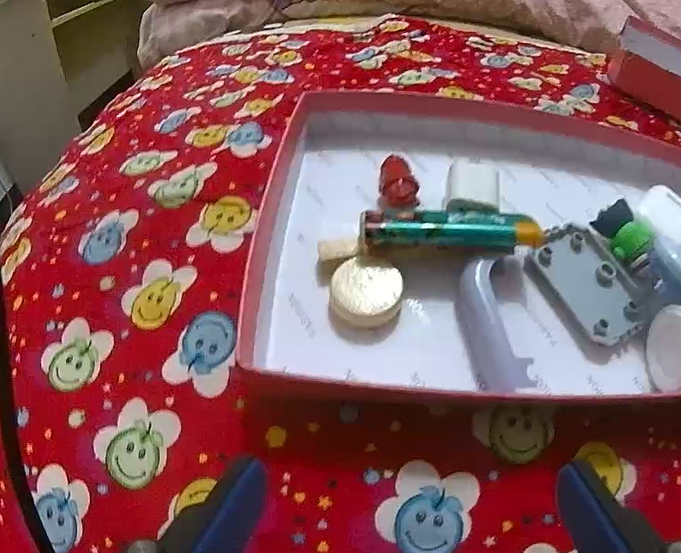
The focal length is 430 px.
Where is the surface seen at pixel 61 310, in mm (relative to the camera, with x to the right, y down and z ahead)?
(-150, 11, 194)

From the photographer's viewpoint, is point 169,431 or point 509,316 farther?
point 509,316

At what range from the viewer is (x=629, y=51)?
12.91 inches

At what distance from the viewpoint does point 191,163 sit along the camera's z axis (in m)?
0.25

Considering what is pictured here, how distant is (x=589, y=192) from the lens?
8.99 inches

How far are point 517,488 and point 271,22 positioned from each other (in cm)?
76.3

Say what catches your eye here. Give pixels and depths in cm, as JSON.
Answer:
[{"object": "grey plate", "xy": [589, 288], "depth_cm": 18.3}, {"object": "round tan disc", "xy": [366, 290], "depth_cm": 17.7}, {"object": "red shallow box", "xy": [280, 204], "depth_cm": 20.3}, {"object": "lilac handle", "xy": [487, 323], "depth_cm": 16.1}, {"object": "green tube", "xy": [447, 233], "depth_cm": 17.4}, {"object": "red figurine", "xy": [397, 186], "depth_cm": 20.7}]

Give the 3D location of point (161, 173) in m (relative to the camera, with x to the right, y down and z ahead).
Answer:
(-0.113, -0.067, 0.249)

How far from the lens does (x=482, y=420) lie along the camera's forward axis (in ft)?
0.51

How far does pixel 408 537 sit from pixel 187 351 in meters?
0.12

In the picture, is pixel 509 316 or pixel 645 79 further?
pixel 645 79

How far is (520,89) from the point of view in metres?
0.35

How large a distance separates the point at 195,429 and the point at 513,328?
14.3 cm

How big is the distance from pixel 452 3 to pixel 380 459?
716 millimetres

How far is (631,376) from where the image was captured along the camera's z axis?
16.0cm

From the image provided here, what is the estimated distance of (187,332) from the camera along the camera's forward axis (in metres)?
0.18

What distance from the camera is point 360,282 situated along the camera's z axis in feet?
0.59

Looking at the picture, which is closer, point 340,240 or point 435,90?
point 340,240
